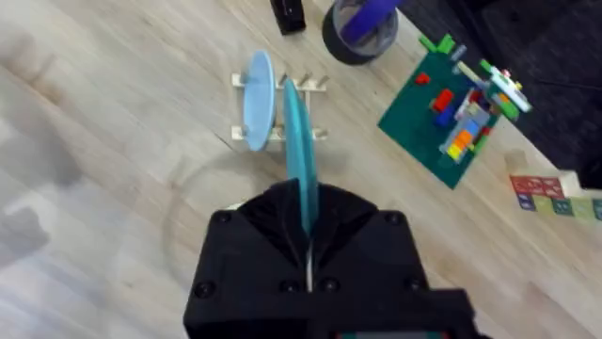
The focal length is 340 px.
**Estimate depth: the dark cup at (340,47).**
Approximately 45.4 cm.

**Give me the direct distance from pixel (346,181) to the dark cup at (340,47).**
Approximately 18.3 cm.

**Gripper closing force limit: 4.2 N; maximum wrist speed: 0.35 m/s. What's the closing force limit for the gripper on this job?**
The gripper's closing force limit is 4.2 N.

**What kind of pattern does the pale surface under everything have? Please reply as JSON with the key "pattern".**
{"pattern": "wood grain"}

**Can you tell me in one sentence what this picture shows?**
A black gripper holds a teal plate over a small rack with a light blue plate in it, on a pale wood-look surface with a dark cup and a colourful toy brick build nearby.

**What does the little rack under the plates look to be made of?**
Light-coloured wood

